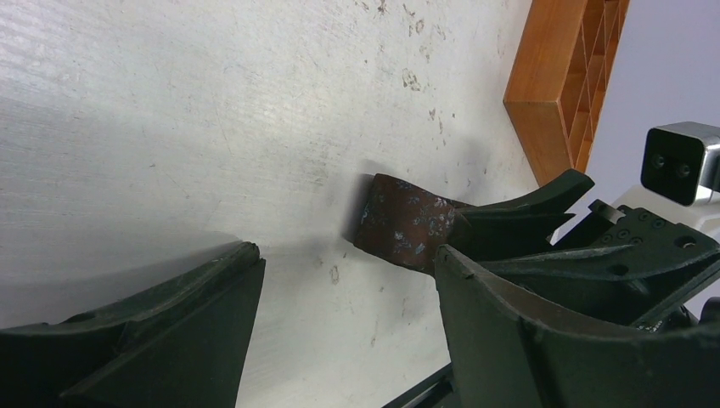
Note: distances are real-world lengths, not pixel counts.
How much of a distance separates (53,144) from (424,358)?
0.30 meters

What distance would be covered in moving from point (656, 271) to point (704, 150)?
0.272 feet

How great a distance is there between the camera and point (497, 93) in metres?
0.34

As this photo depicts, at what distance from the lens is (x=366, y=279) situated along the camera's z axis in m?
0.22

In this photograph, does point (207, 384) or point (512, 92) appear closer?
point (207, 384)

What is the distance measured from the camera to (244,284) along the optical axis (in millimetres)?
128

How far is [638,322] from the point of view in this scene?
17.9 centimetres

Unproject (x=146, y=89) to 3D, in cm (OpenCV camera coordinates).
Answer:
(-6.4, -3.6, 11.1)

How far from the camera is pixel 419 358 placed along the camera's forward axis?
306 millimetres

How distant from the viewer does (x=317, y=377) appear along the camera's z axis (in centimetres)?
20.4

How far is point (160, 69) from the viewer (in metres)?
0.11

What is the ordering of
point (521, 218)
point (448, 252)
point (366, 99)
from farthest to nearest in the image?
point (521, 218) → point (366, 99) → point (448, 252)

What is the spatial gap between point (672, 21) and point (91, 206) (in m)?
0.97

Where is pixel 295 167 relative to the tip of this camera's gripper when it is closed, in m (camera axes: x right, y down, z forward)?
(-0.022, -0.035, 0.014)

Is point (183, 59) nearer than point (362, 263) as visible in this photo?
Yes

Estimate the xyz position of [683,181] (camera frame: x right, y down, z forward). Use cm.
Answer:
(19.2, -1.6, 21.4)

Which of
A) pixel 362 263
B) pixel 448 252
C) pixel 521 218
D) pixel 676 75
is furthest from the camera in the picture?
pixel 676 75

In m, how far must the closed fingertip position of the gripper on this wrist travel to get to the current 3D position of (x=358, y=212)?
0.06

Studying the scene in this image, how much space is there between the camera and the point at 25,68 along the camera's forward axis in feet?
0.29

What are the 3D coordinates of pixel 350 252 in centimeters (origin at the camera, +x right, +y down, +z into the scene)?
(-0.4, 2.4, 20.7)

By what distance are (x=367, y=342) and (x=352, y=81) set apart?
16.0cm

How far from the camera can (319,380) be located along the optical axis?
20.6 cm

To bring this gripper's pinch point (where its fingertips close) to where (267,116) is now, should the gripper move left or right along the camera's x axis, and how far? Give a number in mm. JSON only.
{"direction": "left", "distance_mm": 31}

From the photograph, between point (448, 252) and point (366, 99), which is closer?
point (448, 252)

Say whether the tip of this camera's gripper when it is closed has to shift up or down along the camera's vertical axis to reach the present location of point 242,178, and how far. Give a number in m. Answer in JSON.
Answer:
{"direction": "up", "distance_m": 0.029}

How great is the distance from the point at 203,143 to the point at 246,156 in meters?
0.02

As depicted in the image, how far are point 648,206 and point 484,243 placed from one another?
0.11m
